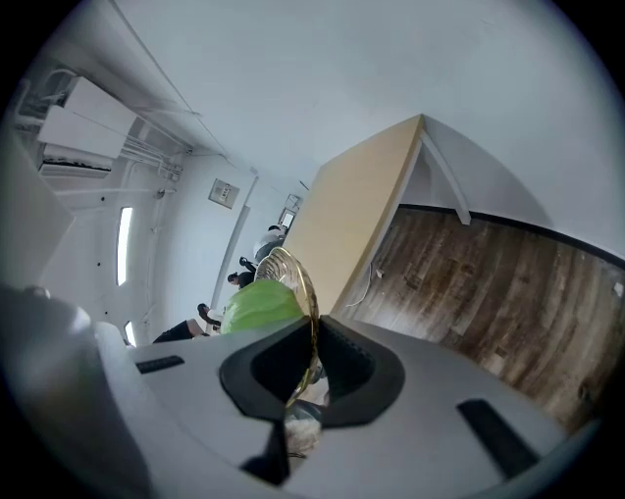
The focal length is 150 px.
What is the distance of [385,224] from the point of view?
1.236 feet

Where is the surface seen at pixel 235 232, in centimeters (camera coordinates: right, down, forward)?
(-171.3, -37.1, 309.0)

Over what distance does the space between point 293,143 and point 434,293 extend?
1.451 meters

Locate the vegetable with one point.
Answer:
(255, 305)

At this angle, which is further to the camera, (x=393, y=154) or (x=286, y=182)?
(x=286, y=182)

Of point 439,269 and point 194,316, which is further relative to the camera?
point 194,316

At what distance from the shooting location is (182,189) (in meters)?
2.437

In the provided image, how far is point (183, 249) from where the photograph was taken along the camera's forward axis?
2766 mm

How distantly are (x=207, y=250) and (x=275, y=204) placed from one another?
1.877m

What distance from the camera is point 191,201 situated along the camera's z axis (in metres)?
2.579

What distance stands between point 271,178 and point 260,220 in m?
0.940

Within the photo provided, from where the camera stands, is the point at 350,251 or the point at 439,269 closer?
the point at 350,251

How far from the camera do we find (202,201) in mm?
2663

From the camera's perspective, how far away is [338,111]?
0.525 meters

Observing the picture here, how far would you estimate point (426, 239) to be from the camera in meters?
0.875

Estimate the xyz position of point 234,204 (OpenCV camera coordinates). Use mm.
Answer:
(-1693, -970, 2903)

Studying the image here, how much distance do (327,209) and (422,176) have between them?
0.559m

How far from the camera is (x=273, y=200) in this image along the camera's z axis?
313.2 centimetres
